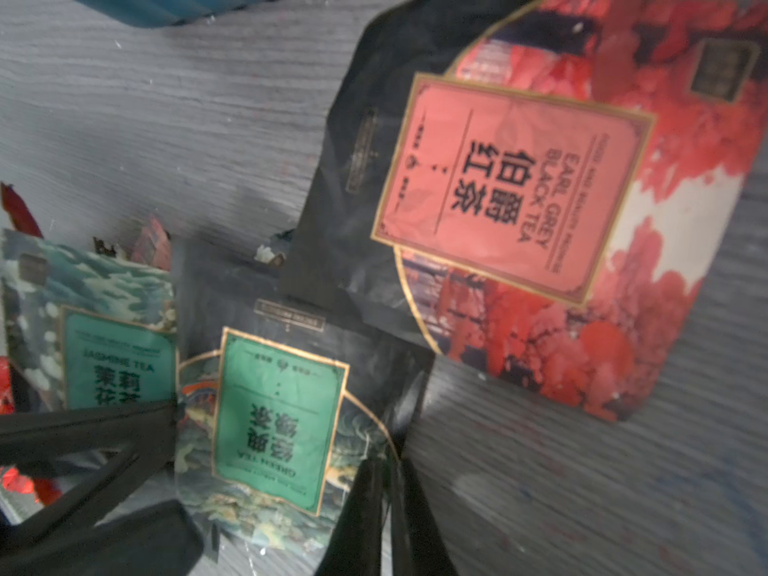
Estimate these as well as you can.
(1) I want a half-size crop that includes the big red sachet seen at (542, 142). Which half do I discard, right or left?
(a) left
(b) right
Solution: (a)
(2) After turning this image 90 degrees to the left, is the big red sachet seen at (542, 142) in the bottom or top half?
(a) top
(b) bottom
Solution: (a)
